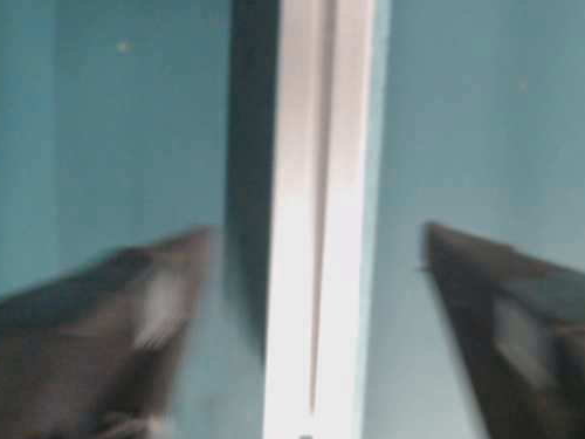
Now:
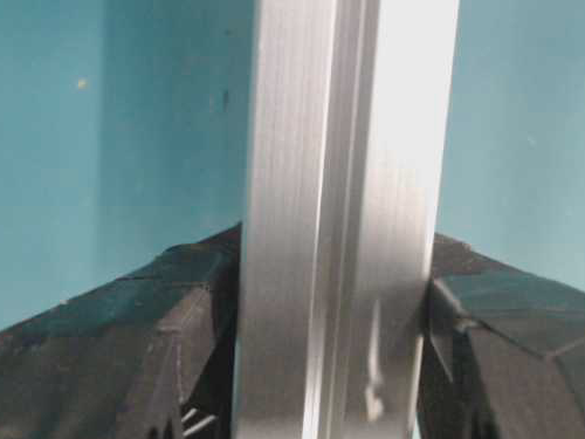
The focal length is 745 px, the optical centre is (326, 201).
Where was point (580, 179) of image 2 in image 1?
[573, 121]
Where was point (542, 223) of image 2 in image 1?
[540, 164]
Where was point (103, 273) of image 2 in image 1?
[134, 228]
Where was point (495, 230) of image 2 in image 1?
[496, 172]
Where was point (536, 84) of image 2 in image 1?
[526, 34]
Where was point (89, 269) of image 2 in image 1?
[121, 225]
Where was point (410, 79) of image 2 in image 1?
out of view
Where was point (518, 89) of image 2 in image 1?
[510, 39]
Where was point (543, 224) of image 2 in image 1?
[541, 165]
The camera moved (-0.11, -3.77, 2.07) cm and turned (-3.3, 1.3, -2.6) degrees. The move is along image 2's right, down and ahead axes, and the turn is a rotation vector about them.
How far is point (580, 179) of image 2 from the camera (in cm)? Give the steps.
In image 1: (573, 121)
Lens distortion: small
Without the rotation = (573, 121) rotated by (3.3, -1.3, 2.6) degrees = (560, 89)
Shift in y = 89 − 179 = -90 px
Pixels from centre = 89 − 201 = -112 px
Depth = (focal length × move down − pixels from centre × move ahead) ÷ shift = (745 × (-3.77) − (-112) × 2.07) ÷ (-90) = (-2808.65 − (-231.84)) ÷ (-90) = -2576.81 ÷ (-90) = 28.6 cm
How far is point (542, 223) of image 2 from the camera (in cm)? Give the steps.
In image 1: (540, 164)
Lens distortion: small
Without the rotation = (540, 164) rotated by (3.3, -1.3, 2.6) degrees = (525, 131)
Shift in y = 131 − 223 = -92 px
Pixels from centre = 131 − 201 = -70 px
Depth = (focal length × move down − pixels from centre × move ahead) ÷ shift = (745 × (-3.77) − (-70) × 2.07) ÷ (-92) = (-2808.65 − (-144.9)) ÷ (-92) = -2663.75 ÷ (-92) = 29.0 cm
